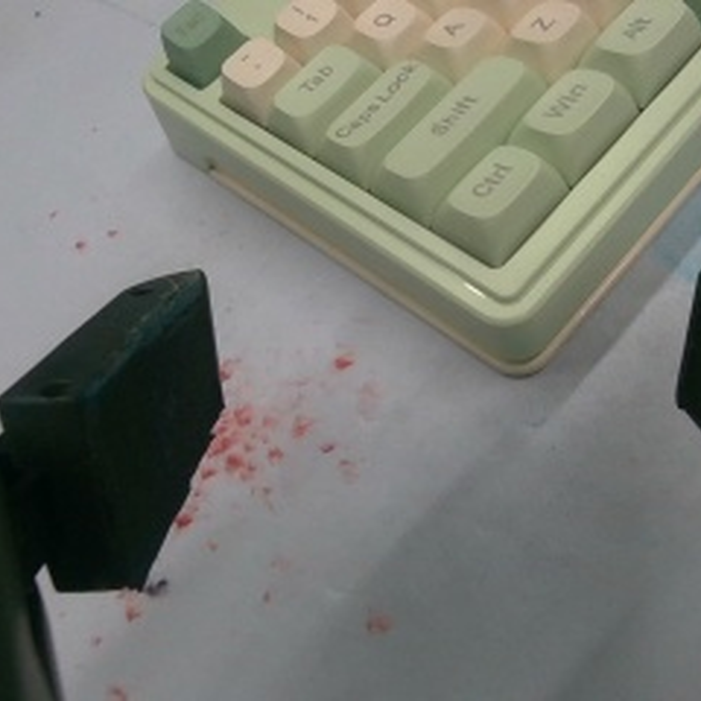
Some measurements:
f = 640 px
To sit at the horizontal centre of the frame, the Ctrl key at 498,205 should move left.
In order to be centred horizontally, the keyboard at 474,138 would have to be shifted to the left.
